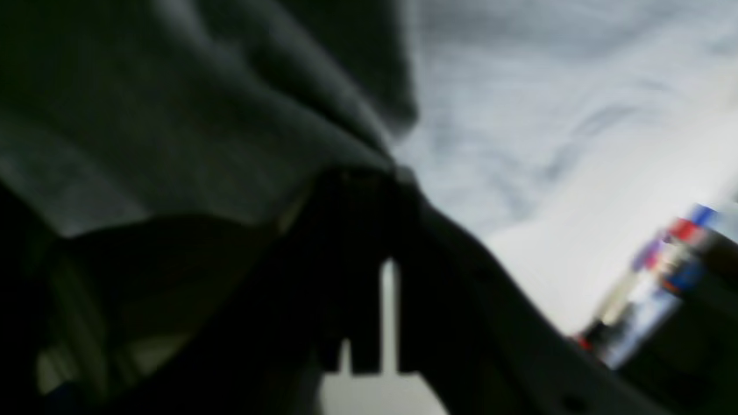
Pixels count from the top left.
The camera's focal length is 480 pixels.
the spot at x=691, y=142 z-depth (mm):
539
deeper of the spot at x=614, y=199 and the spot at x=576, y=279:
spot at x=576, y=279
the spot at x=547, y=254 depth (mm):
437
greater camera distance (the spot at x=633, y=200, the spot at x=652, y=207):
spot at x=652, y=207
the spot at x=617, y=244 depth (mm):
599
the spot at x=652, y=207 / the spot at x=633, y=200 distance (mm):
112
